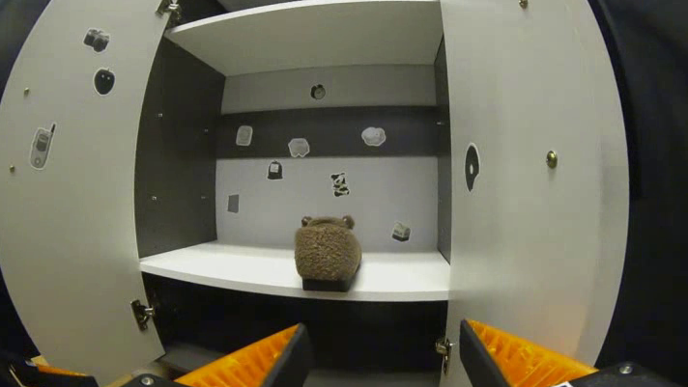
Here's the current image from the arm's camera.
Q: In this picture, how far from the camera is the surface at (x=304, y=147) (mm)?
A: about 669 millimeters
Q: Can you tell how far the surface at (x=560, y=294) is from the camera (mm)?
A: about 107 millimeters
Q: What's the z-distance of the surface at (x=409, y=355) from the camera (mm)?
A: about 462 millimeters
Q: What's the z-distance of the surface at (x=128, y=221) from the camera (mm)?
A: about 391 millimeters
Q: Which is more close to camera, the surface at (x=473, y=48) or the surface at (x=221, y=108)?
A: the surface at (x=473, y=48)
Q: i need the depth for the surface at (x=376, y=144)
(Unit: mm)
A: about 649 millimeters
